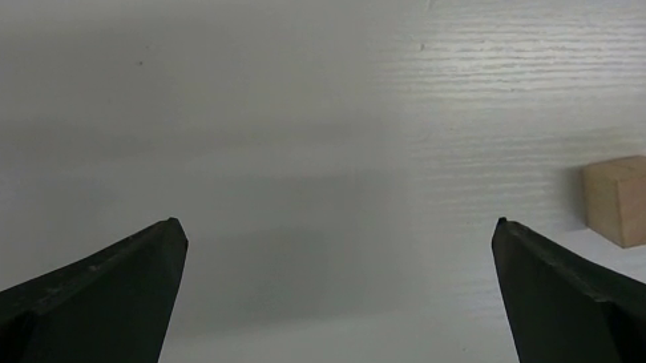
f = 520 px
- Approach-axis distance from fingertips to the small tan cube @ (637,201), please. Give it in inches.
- About 1.6 inches, forward only.
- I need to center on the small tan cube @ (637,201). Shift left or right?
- Easy: right.
